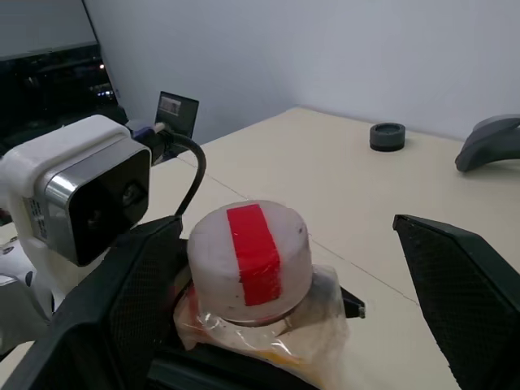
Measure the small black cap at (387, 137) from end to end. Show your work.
Actual size ≈ 6.3 cm
Endpoints: (370, 137), (405, 137)
Apparent size = 405 - 370 = 35 px
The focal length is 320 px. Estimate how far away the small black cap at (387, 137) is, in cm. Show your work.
Depth = focal length · actual size / apparent size = 320 · 6.3 / 35 = 57.6 cm
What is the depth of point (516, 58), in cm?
49.6
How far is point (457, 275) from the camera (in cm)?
7.2
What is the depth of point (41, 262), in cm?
13.3
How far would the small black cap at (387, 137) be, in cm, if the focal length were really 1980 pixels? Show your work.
Depth = focal length · actual size / apparent size = 1980 · 6.3 / 35 = 356.4 cm
